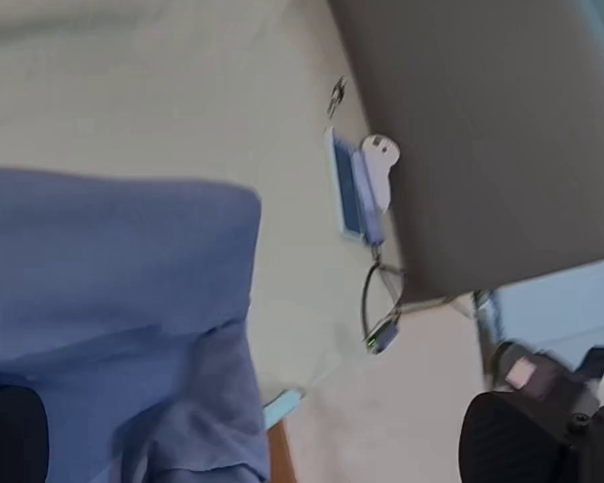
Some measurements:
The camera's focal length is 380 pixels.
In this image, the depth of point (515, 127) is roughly 59.8 centimetres.
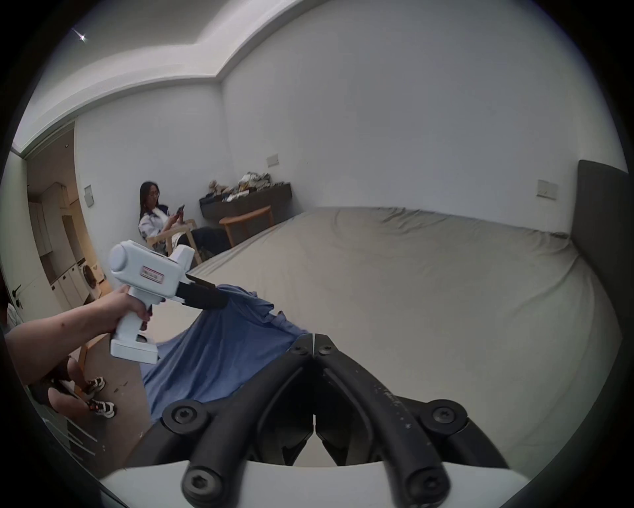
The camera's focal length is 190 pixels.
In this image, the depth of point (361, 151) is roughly 112.9 centimetres.
